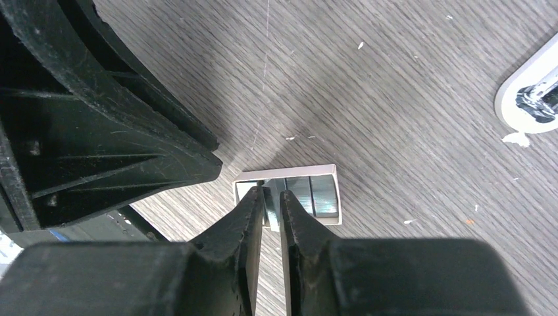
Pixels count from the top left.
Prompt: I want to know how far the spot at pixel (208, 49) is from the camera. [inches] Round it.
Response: about 6 in

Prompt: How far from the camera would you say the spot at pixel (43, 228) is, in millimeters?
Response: about 105 mm

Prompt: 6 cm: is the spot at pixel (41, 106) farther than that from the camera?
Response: yes

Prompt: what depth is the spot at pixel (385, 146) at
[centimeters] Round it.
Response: about 14 cm

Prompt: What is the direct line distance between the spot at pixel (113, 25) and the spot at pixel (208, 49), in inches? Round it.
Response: about 2 in

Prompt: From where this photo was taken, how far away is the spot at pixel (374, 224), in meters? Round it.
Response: about 0.16 m

